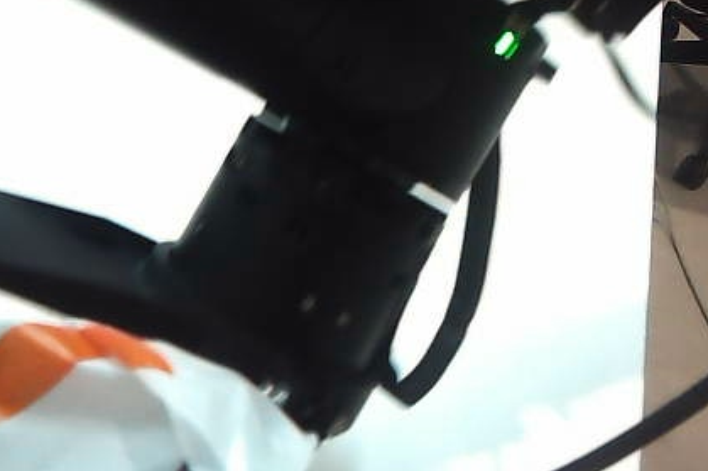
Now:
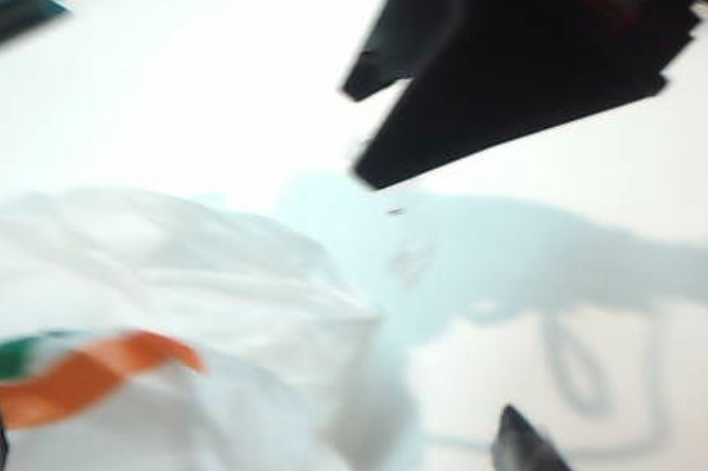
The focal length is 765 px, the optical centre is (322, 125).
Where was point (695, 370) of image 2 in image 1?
[598, 314]
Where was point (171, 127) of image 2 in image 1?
[26, 163]
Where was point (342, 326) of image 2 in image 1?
hidden
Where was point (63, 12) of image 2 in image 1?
out of view
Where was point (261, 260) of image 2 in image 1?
hidden
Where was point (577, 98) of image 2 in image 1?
moved
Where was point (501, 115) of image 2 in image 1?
moved
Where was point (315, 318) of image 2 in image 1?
hidden
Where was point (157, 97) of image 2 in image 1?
[6, 133]
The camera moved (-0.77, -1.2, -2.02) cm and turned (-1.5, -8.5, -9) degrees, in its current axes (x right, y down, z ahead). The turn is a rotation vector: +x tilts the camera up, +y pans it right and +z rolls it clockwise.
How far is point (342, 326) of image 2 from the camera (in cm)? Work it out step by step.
Match in image 1: hidden, so can't triangulate
Depth by eye ~ 36.9 cm
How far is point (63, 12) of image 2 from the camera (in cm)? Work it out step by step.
Match in image 1: out of view, so can't triangulate
Depth by eye ~ 54.7 cm
